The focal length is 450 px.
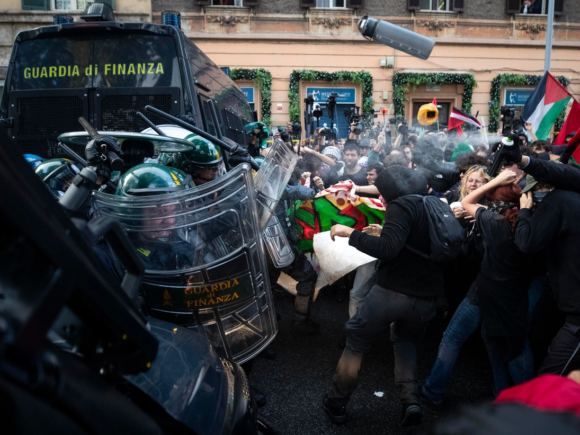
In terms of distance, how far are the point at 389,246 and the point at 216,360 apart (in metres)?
1.67

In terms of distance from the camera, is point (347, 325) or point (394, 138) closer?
point (347, 325)

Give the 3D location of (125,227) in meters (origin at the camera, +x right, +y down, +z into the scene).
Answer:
(-0.75, 0.05, 2.06)

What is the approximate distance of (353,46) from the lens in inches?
664

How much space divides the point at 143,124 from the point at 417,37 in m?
3.04

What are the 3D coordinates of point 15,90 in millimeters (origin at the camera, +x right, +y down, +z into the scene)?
(-2968, -1369, 4902)

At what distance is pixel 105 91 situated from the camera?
15.5 ft

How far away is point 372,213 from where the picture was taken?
15.1 ft

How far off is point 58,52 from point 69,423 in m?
5.04

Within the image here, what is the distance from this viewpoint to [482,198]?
12.8 feet

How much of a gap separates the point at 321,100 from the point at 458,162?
1316 cm

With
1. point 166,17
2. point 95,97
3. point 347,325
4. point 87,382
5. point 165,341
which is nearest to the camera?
point 87,382

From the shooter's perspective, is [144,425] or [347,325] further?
[347,325]

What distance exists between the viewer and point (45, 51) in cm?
487

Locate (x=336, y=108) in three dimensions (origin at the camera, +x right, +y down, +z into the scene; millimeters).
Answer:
(1771, -4166, 17403)

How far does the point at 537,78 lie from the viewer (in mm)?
17375

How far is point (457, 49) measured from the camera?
17.3 m

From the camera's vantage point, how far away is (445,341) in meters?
3.40

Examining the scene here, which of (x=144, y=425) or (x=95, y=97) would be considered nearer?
(x=144, y=425)

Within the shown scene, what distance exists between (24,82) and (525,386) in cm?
549

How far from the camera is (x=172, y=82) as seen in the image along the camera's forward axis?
4.69m

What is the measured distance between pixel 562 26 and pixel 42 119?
19.5m

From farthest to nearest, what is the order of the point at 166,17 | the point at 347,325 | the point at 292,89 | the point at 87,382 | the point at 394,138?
the point at 292,89
the point at 394,138
the point at 166,17
the point at 347,325
the point at 87,382
